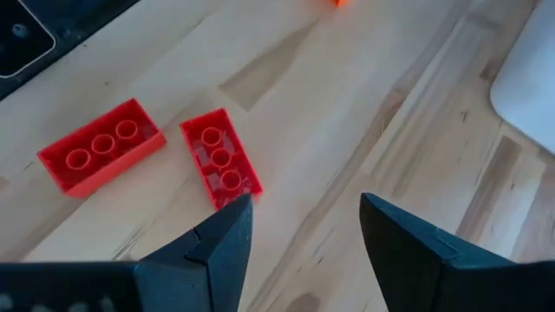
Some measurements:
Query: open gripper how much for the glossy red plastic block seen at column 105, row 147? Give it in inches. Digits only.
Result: 1.4
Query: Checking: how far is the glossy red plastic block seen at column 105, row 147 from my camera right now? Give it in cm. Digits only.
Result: 17.9
